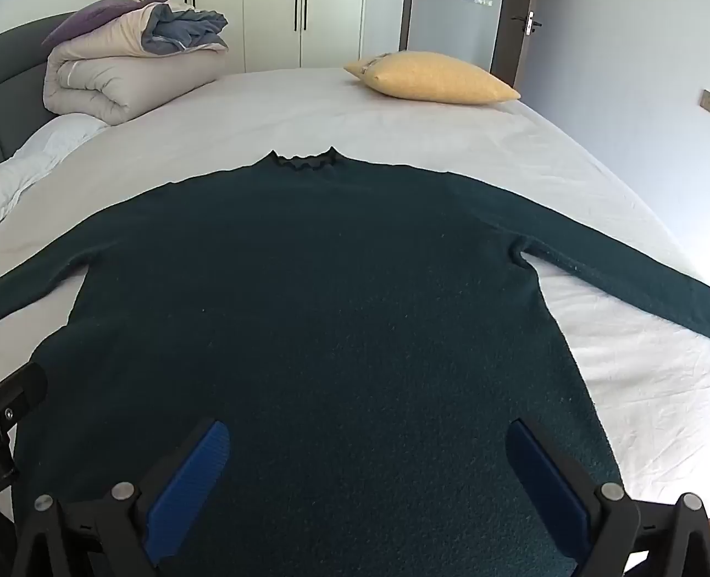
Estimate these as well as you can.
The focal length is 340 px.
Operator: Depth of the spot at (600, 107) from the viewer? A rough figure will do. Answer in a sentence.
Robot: Relative to the camera, the spot at (600, 107) sits at a depth of 130 cm.
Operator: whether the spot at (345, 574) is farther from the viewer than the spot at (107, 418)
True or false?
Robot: False.
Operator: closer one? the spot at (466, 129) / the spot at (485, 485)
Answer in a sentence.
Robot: Between the spot at (466, 129) and the spot at (485, 485), the one that comes first in depth is the spot at (485, 485).
